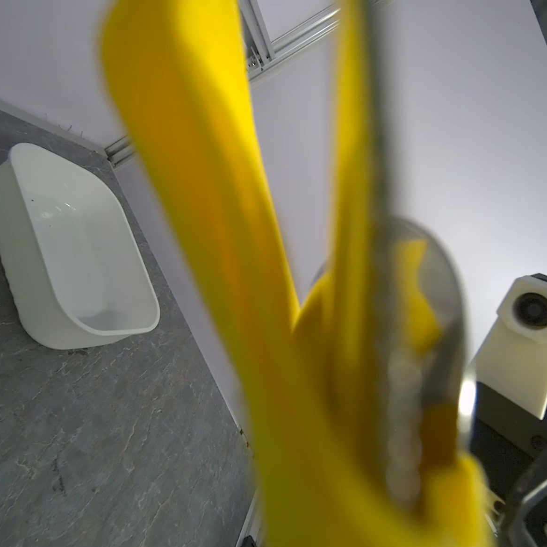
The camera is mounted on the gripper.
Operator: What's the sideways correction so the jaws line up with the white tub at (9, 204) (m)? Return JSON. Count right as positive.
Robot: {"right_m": -0.33}
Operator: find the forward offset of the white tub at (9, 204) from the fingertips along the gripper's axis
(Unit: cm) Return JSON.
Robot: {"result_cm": 28}
